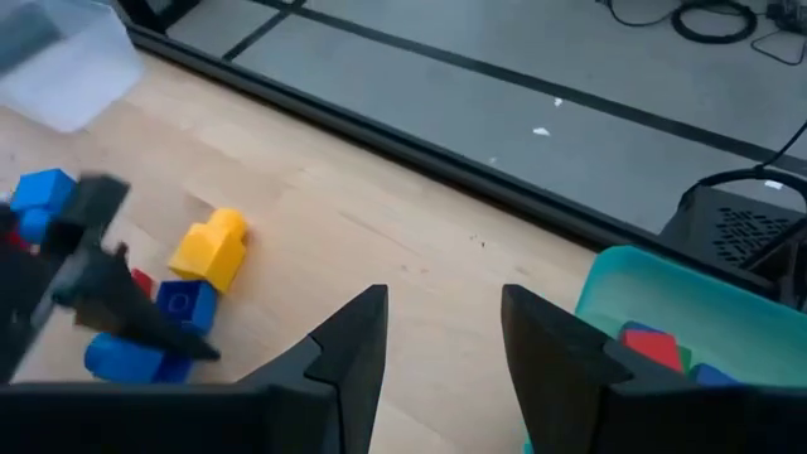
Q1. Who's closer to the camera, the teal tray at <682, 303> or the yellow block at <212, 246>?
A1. The teal tray.

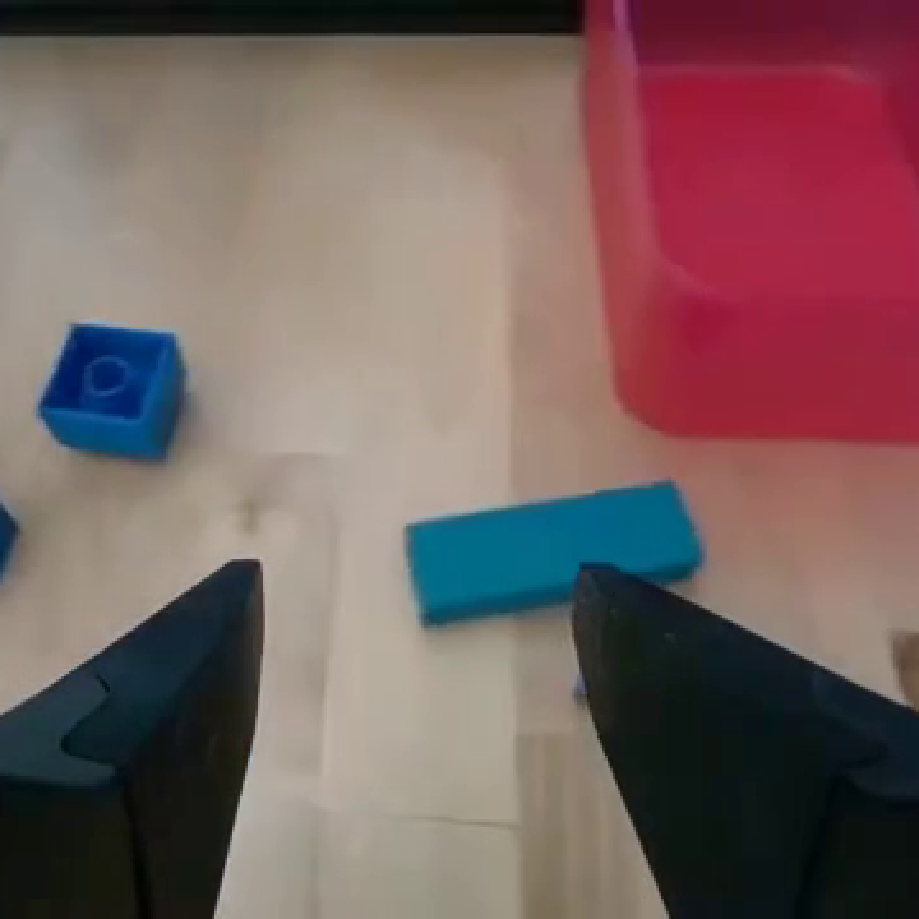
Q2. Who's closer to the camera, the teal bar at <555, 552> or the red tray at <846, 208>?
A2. The teal bar.

